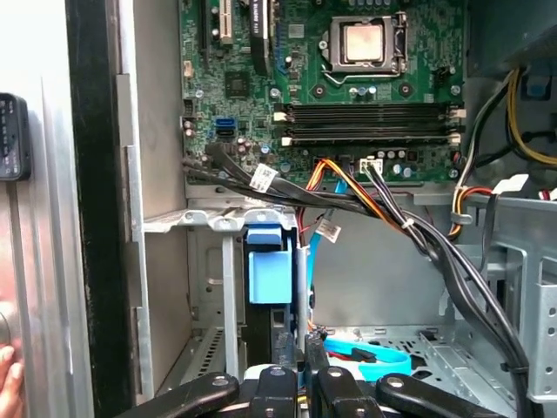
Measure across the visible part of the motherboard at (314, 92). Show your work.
Real size ≈ 24.2 cm
Edge pixels: (183, 92), (461, 92)
Size in the image = 461 - 183 = 278 px
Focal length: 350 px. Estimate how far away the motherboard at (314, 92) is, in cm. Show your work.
Distance = focal length × real size / size in the image = 350 × 24.2 / 278 = 30.5 cm
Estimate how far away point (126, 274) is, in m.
0.16
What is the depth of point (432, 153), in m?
0.30
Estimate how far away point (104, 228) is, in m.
0.15
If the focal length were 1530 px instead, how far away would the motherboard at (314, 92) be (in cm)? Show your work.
Distance = focal length × real size / size in the image = 1530 × 24.2 / 278 = 133.2 cm
